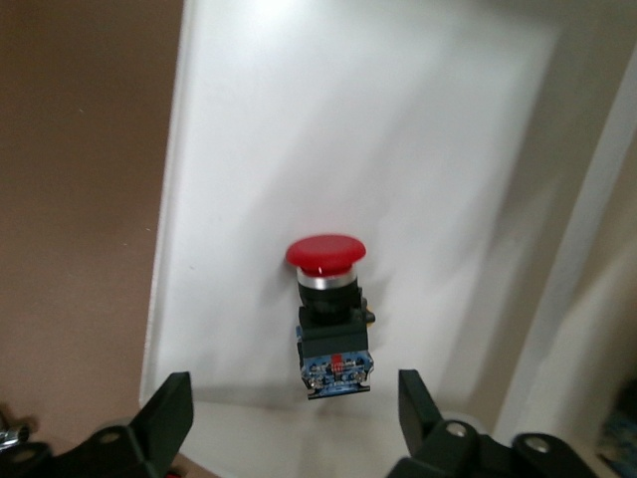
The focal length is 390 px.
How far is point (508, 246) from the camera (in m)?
0.229
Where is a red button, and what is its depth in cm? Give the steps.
Pixel: (328, 254)
Endpoints: (287, 259), (365, 252)
Span in pixels = sqrt((365 - 287)**2 + (259 - 252)**2) = 78 px
Actual span ~ 4.1 cm
Distance from the camera = focal length * actual span / span in pixels = 390 * 4.1 / 78 = 20.5 cm
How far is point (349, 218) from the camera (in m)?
0.216
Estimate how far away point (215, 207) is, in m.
0.204
